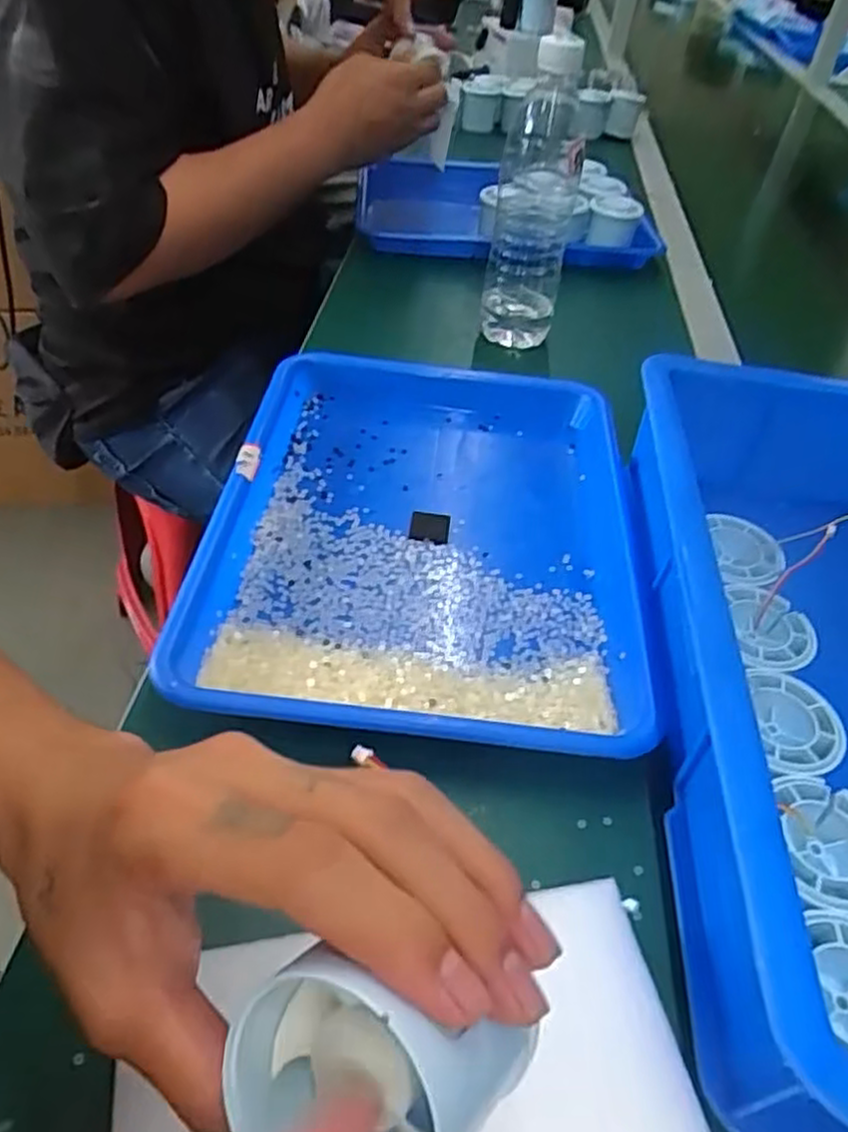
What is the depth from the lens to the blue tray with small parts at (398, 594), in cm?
47.0
